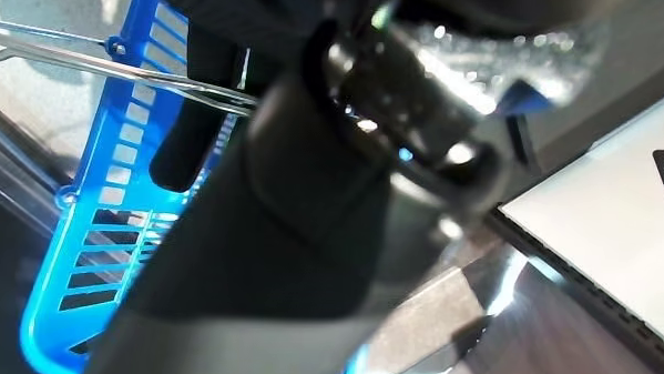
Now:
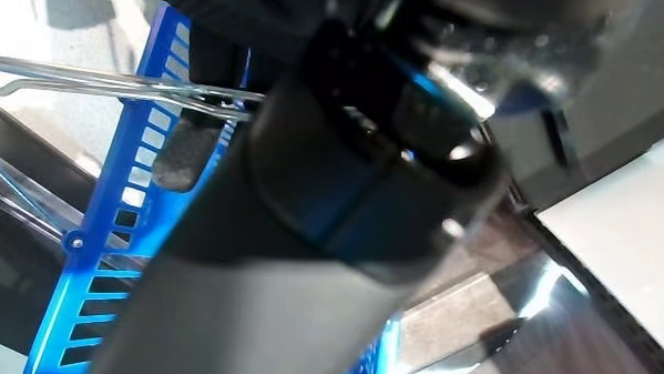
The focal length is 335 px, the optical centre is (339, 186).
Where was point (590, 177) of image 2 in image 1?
[545, 171]
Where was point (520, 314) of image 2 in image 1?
[488, 311]
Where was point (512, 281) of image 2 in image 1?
[481, 275]
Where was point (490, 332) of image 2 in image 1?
[461, 332]
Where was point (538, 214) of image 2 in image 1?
[501, 208]
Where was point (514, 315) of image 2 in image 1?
[483, 313]
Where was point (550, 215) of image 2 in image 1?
[514, 208]
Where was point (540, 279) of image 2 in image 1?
[505, 273]
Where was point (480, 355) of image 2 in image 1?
[453, 358]
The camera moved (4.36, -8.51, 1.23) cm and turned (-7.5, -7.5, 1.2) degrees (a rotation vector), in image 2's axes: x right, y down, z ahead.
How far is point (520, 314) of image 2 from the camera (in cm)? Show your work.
Match in image 1: (488, 311)
Lens distortion: small
Without the rotation = (488, 311) rotated by (7.5, 7.5, -1.2) degrees = (539, 266)
Disparity in y = 266 - 314 = -48 px
Pixels from centre = 266 - 186 = 80 px
Depth = (focal length * move down - pixels from centre * move ahead) / disparity = (335 * (-8.51) - 80 * 1.23) / (-48) = (-2850.85 - 98.4) / (-48) = -2949.25 / (-48) = 61.4 cm
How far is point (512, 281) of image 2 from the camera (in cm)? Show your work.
Match in image 1: (481, 275)
Lens distortion: small
Without the rotation = (481, 275) rotated by (7.5, 7.5, -1.2) degrees = (533, 230)
Disparity in y = 230 - 281 = -51 px
Pixels from centre = 230 - 186 = 44 px
Depth = (focal length * move down - pixels from centre * move ahead) / disparity = (335 * (-8.51) - 44 * 1.23) / (-51) = (-2850.85 - 54.12) / (-51) = -2904.97 / (-51) = 57.0 cm
